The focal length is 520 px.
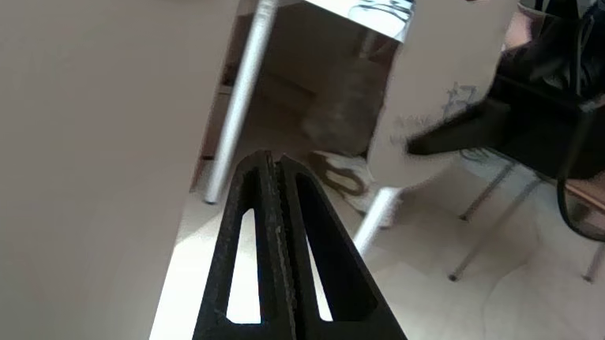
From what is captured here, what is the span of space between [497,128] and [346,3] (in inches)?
34.11

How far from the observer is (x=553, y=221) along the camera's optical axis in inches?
88.13

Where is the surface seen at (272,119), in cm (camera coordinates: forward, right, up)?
(218.1, -13.7, 21.0)

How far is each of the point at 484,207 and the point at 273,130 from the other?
884mm

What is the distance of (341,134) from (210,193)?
2.063ft

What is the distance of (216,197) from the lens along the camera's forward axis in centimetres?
157.3

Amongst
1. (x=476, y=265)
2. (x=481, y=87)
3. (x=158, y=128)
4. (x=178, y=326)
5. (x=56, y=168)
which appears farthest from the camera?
(x=476, y=265)

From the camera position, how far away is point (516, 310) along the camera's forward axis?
1.68m

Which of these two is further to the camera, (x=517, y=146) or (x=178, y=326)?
(x=178, y=326)

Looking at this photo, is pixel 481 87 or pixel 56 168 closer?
pixel 481 87

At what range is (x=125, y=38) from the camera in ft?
1.31

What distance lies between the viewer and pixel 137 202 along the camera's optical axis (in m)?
0.53

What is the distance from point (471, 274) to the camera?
174.5 centimetres

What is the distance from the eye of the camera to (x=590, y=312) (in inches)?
71.25

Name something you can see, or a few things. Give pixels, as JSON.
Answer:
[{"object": "sign", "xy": [444, 57]}]

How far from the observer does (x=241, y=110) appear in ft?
4.68

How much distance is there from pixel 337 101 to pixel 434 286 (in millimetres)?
750

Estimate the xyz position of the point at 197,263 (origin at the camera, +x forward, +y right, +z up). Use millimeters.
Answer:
(1357, -289, -257)
